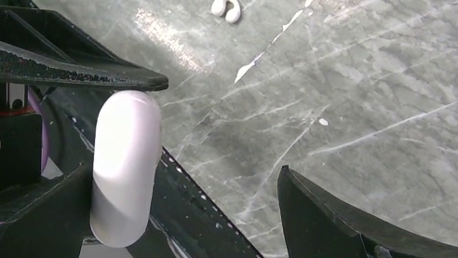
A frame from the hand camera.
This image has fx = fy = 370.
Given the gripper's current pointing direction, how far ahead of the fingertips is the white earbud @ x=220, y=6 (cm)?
23.0 cm
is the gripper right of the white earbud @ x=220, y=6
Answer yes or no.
no
